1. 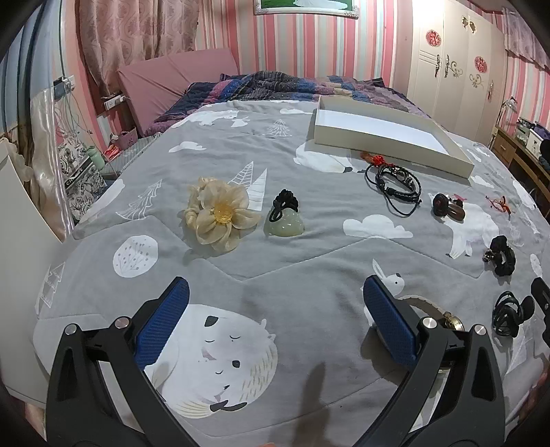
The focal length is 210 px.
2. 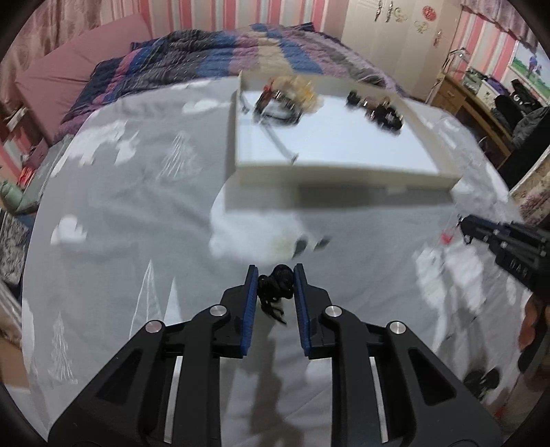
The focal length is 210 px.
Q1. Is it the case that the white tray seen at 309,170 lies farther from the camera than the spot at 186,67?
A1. No

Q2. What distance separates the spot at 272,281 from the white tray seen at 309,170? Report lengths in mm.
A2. 123 millimetres

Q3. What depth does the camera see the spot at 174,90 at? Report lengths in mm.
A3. 312 millimetres

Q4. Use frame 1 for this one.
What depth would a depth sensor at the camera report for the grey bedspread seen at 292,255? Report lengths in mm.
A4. 188 millimetres

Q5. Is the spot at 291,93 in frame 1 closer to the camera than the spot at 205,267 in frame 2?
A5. No

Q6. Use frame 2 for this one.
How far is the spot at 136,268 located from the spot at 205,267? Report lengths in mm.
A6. 68 millimetres

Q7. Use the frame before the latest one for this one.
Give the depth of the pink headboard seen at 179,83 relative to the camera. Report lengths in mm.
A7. 1452 millimetres

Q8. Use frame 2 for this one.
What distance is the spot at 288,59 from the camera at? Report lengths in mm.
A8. 961 millimetres

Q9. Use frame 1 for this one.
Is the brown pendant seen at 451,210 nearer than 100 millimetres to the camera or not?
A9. No

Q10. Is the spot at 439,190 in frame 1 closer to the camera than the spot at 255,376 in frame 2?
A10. No

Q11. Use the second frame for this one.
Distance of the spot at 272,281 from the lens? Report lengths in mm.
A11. 114 millimetres

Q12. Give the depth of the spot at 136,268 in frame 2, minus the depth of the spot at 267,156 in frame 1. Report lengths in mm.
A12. -148 millimetres

